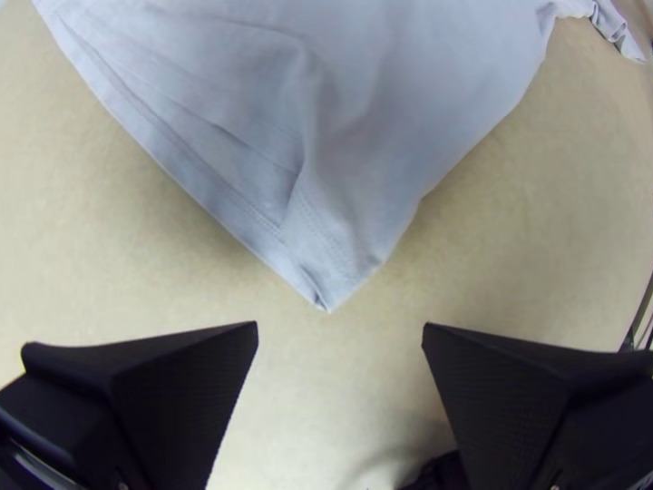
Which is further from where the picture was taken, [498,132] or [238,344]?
[498,132]

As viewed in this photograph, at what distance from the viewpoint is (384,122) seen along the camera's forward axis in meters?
0.16

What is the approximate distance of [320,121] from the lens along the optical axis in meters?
0.15

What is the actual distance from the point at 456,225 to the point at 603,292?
15.6 cm

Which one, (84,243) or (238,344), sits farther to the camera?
(84,243)

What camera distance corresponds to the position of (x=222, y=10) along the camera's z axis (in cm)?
14.7

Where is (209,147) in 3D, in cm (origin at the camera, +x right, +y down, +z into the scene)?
(-6.0, -5.0, 14.7)

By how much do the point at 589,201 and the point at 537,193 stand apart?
62 millimetres

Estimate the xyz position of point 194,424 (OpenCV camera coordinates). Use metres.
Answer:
(-0.035, 0.046, 0.066)

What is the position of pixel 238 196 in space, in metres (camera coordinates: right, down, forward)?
(-0.043, -0.024, 0.148)

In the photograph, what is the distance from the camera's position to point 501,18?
0.16 metres

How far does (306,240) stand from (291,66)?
96 millimetres

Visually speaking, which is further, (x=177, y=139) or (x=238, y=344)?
(x=177, y=139)

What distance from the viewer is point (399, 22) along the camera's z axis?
15.8 cm

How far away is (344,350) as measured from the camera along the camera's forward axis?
0.15 m

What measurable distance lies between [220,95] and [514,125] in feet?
0.59

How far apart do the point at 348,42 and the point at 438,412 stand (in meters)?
0.22

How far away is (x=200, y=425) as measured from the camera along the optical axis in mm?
69

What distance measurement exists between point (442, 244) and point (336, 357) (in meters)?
0.08

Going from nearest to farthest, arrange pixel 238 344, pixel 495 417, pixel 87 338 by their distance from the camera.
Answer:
pixel 495 417
pixel 238 344
pixel 87 338

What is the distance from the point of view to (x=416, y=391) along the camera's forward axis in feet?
0.51

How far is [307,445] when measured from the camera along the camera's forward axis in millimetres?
150

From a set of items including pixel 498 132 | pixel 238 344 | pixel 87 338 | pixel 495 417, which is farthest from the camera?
pixel 498 132
